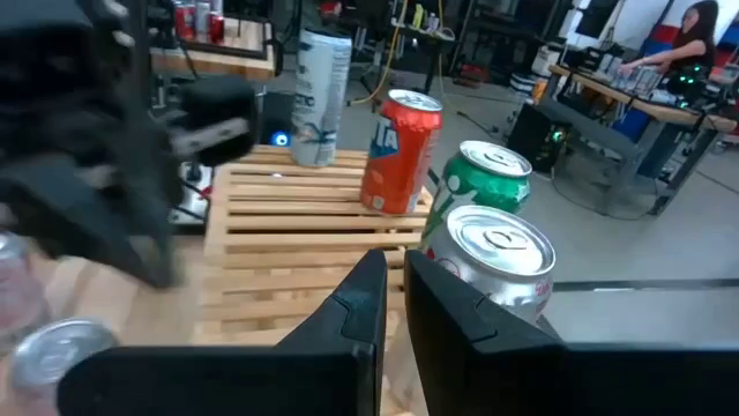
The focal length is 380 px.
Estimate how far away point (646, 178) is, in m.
3.091
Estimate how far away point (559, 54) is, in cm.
368.3
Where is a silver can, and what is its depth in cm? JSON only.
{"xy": [489, 246], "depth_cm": 19.1}
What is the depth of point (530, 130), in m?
3.342
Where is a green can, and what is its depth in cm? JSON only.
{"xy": [486, 171], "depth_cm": 26.1}
